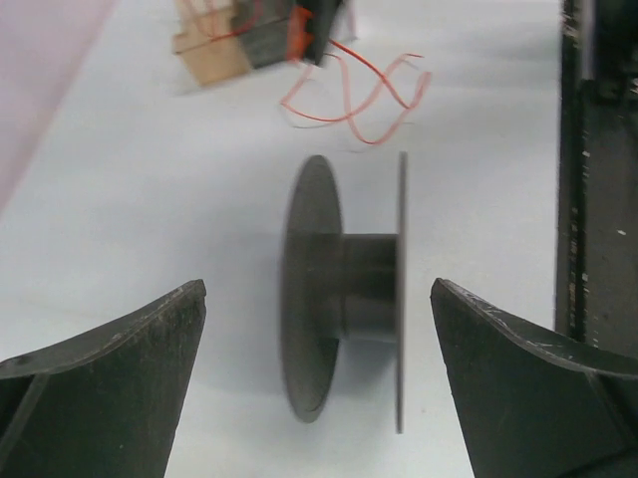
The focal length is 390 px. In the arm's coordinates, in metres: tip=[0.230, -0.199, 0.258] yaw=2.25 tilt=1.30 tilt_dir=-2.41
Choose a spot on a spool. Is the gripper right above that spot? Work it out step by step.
Spool: pixel (342, 279)
Going straight down, the gripper lands at: (377, 360)
Gap right in the image ≈ -0.011 m
Gap up in the image ≈ 0.042 m
Image right, in the arm's axes = (cos(yaw), sin(yaw)) = (cos(2.25), sin(2.25)) = (-0.628, 0.778)
Image up, in the arm's axes = (-sin(yaw), cos(yaw)) = (-0.778, -0.628)
Move = gap right × image right + gap up × image up = -0.011 × (-0.628, 0.778) + 0.042 × (-0.778, -0.628) = (-0.026, -0.035) m
Goal = tip + move = (0.230, -0.199) + (-0.026, -0.035) = (0.204, -0.234) m
Length of the move = √((-0.026)² + (-0.035)²) = 0.044 m
Lined up (within 0.02 m)? 0.044 ≥ 0.02, so no
